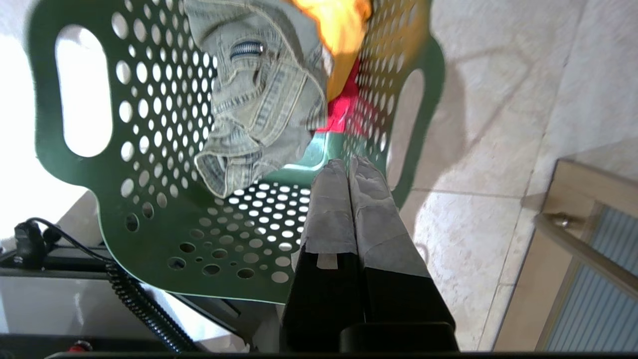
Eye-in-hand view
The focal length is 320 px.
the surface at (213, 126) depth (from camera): 54.3 cm
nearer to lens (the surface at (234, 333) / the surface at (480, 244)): the surface at (234, 333)
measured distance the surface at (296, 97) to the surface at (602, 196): 51.7 cm
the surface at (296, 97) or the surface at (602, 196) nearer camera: the surface at (296, 97)
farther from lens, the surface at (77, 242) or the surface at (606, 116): the surface at (606, 116)
